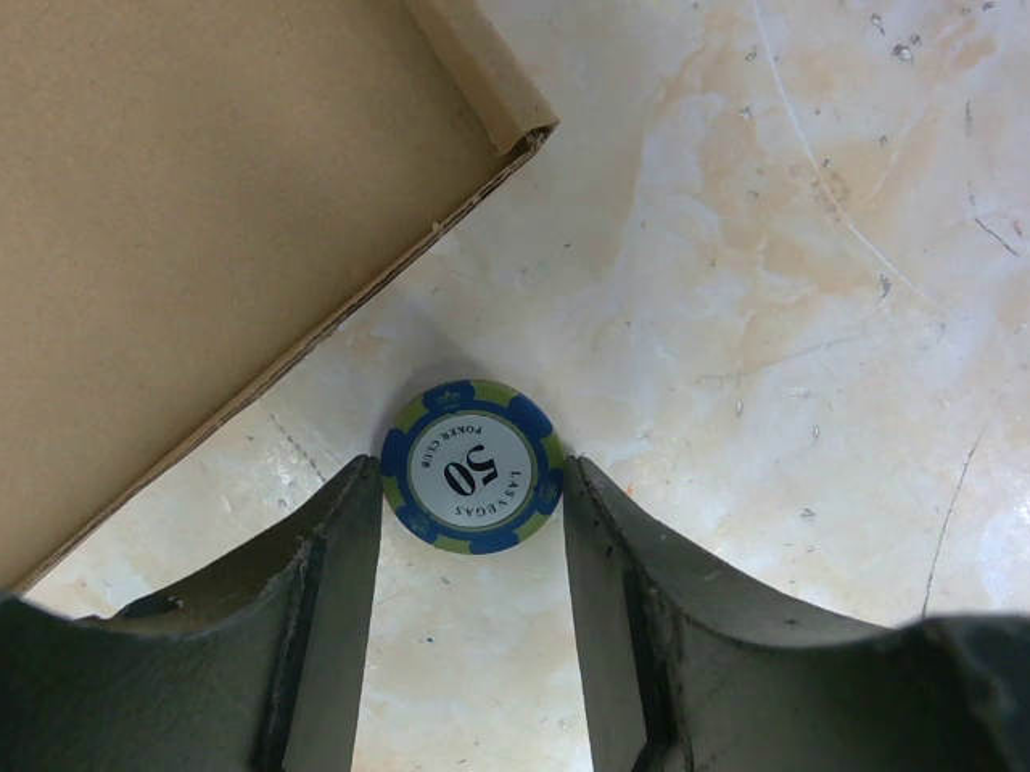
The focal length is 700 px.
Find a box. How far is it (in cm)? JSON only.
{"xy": [111, 188], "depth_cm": 14.0}
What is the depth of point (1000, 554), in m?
0.151
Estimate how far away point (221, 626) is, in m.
0.061
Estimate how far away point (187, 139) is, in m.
0.137
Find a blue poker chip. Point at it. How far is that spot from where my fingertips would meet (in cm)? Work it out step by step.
Where the fingertips would meet: at (471, 476), depth ≈ 14.9 cm
Blue poker chip: at (472, 457), depth ≈ 14.9 cm
Ahead = object depth − fingertip depth = 14.9 − 14.9 = 0.0 cm
Right of the fingertips ≈ 0.0 cm
Down from the fingertips ≈ -0.4 cm
Distance = √(ahead² + right² + down²) = √(0.0² + 0.0² + (-0.4)²) = 0.4 cm
